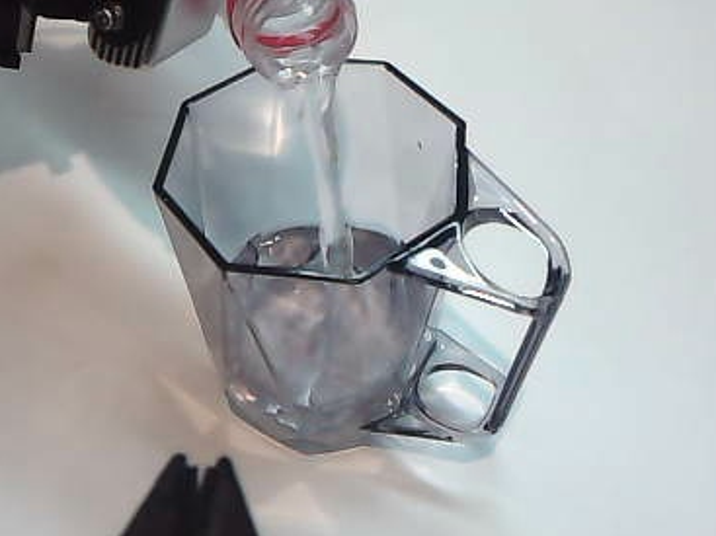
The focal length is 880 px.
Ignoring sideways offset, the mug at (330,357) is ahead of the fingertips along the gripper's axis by one hundred seven millimetres.
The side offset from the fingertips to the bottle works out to six millimetres to the right.
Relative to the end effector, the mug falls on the right.
